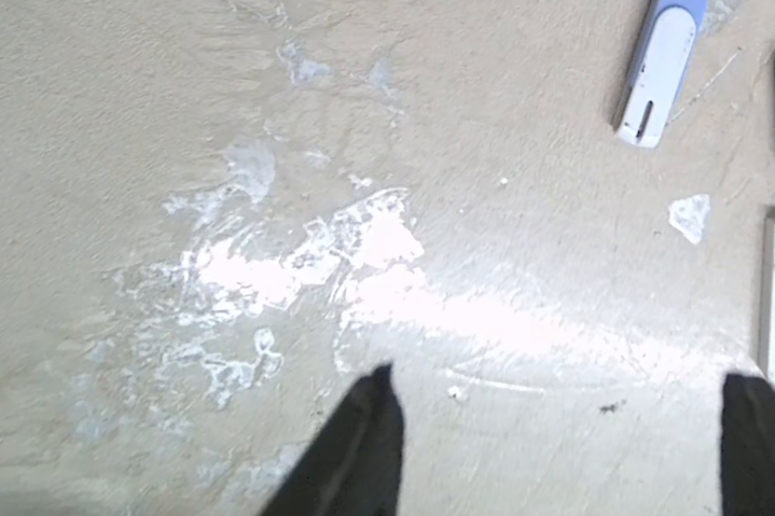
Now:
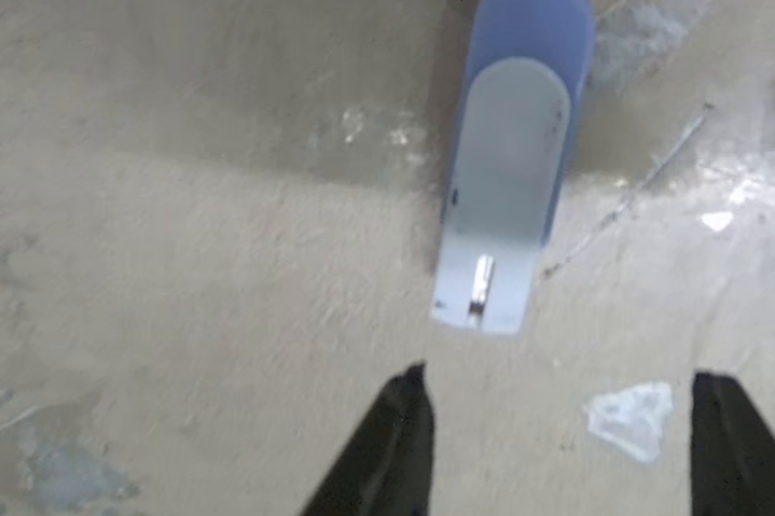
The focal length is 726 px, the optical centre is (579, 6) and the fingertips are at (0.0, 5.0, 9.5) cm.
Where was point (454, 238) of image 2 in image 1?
[636, 92]
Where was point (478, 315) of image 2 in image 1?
[638, 137]
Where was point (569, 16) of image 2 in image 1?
out of view
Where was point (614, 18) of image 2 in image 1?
[707, 3]
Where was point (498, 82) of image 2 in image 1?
[670, 17]
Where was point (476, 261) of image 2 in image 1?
[643, 105]
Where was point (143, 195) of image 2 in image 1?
[481, 65]
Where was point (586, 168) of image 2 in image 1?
[687, 73]
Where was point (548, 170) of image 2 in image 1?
[680, 66]
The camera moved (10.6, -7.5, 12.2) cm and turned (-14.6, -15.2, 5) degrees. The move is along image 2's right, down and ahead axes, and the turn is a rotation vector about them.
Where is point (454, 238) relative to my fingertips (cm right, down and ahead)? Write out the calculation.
Same point in image 1: (636, 92)
Lens distortion: small
Corrected for the turn = (636, 92) rotated by (14.6, 15.2, -5) degrees = (840, -110)
Disparity in x = 840 - 454 = 386 px
Pixels from centre = 840 - 579 = 261 px
Depth = (focal length * move right - pixels from centre * move ahead) / disparity = (726 * 10.6 - 261 * 12.2) / 386 = (7695.6 - 3184.2) / 386 = 4511.4 / 386 = 11.7 cm
Right of the camera ~ -2.0 cm
Down from the camera ~ 3.5 cm
Offset = (right, down, depth) - fingertips = (-2.0, 3.5, 11.7) - (0.0, 5.0, 9.5) = (-2.0, -1.5, 2.2) cm
Would the fingertips close on that exact spot? no
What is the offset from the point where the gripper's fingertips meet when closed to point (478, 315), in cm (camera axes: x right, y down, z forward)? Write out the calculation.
Same point in image 1: (638, 137)
Lens distortion: small
Corrected for the turn = (638, 137) rotated by (14.6, 15.2, -5) degrees = (843, -63)
Disparity in y = -63 - 315 = -378 px
Pixels from centre = -63 - 6 = -69 px
Depth = (focal length * move down - pixels from centre * move ahead) / disparity = (726 * (-7.5) - (-69) * 12.2) / (-378) = (-5445 - (-841.8)) / (-378) = -4603.2 / (-378) = 12.2 cm
Right of the camera ~ -1.7 cm
Down from the camera ~ 4.9 cm
Offset = (right, down, depth) - fingertips = (-1.7, 4.9, 12.2) - (0.0, 5.0, 9.5) = (-1.7, -0.1, 2.7) cm
Would the fingertips close on that exact spot? no
